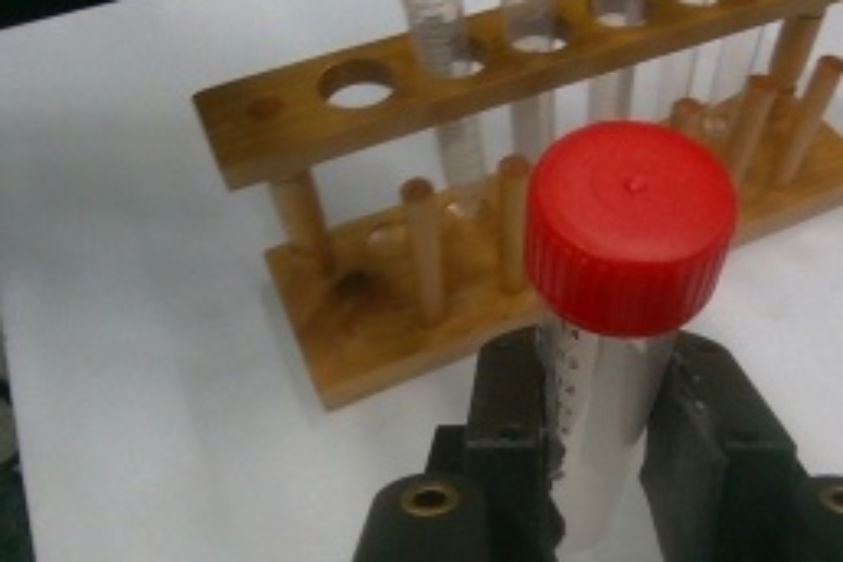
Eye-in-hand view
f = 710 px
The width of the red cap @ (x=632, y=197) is 1.6 cm.
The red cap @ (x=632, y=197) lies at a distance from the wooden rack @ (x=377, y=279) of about 21.0 cm.
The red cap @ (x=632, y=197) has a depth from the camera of 5.6 cm.
